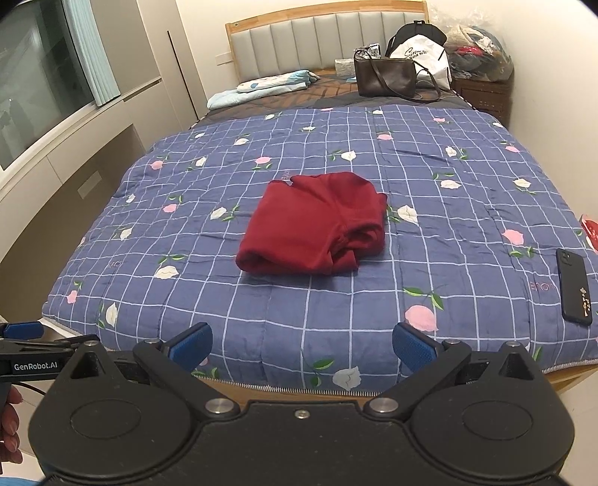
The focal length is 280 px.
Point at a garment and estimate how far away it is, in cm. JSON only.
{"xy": [318, 228], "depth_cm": 49.0}
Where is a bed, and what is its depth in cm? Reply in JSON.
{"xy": [299, 389], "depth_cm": 41.3}
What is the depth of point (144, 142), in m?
1.582
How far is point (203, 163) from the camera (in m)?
0.899
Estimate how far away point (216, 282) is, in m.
0.520
